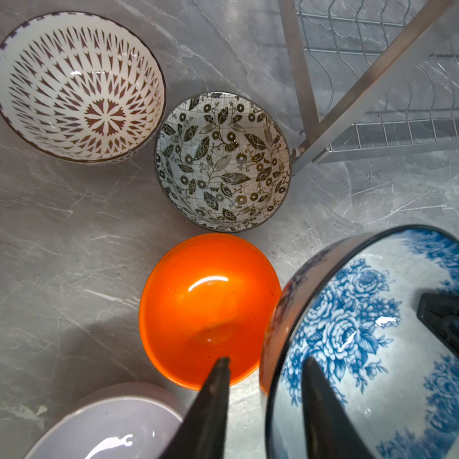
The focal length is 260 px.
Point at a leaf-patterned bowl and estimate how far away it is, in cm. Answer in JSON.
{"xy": [222, 163], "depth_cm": 26.6}
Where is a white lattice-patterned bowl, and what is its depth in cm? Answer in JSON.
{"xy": [78, 87], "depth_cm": 22.8}
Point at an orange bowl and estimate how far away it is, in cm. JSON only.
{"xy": [205, 306], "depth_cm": 23.8}
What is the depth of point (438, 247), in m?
0.118
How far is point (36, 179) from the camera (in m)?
0.225
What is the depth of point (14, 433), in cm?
20.0
